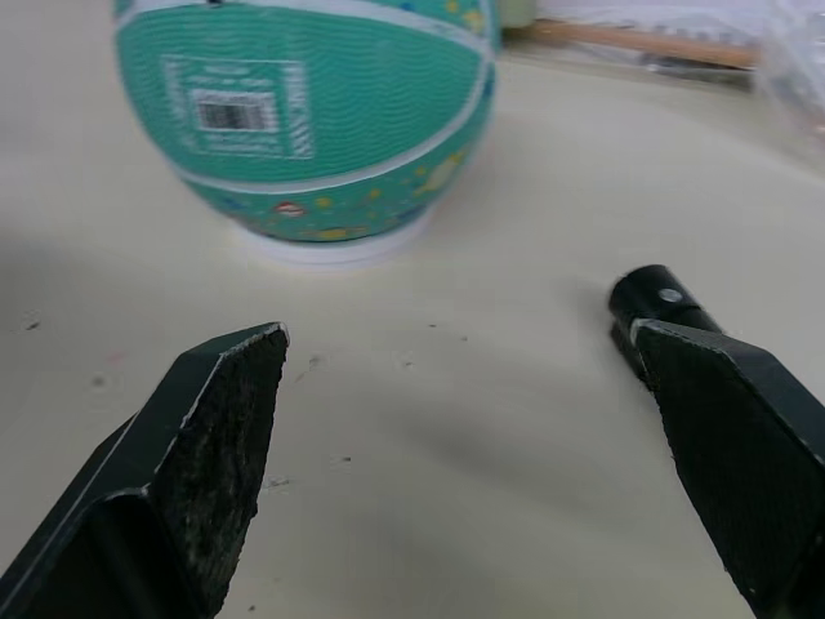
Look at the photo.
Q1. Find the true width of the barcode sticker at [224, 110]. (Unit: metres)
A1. It's about 0.013 m across.

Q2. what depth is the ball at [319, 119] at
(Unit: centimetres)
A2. The depth is 17.7 cm.

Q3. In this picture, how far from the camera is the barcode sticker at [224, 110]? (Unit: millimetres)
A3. Close to 174 mm.

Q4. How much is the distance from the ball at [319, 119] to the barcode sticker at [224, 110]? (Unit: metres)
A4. Estimated: 0.033 m.

